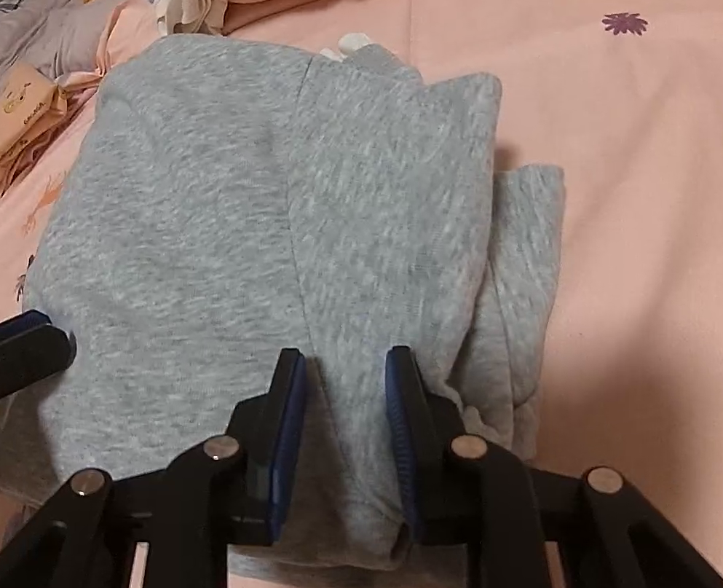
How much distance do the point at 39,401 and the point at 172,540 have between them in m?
0.125

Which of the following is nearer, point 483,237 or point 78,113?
point 483,237

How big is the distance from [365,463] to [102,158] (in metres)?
0.174

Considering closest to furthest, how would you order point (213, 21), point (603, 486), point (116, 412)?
point (603, 486), point (116, 412), point (213, 21)

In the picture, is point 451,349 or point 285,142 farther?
point 285,142

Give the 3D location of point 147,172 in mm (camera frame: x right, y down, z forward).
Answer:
(-89, -49, 166)

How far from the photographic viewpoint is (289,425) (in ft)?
0.296

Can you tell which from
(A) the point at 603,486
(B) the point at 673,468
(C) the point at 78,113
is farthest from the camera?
(C) the point at 78,113

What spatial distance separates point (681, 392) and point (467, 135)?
105 millimetres

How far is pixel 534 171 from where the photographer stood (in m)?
0.146

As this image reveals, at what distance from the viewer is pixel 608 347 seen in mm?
123

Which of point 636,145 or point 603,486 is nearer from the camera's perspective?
point 603,486

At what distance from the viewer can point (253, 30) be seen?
341 millimetres

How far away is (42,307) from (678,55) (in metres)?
0.318

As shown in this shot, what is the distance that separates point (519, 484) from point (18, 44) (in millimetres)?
1070

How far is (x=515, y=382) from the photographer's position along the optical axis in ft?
0.401

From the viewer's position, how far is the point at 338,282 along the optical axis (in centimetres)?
13.4

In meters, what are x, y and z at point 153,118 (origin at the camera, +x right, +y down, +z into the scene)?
(-0.092, -0.076, 0.171)

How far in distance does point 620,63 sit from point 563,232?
106 mm

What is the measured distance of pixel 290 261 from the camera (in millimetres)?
143

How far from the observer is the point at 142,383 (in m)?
0.130

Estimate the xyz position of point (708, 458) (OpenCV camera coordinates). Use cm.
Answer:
(10.0, 5.0, 9.4)

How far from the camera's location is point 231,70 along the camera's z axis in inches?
6.97
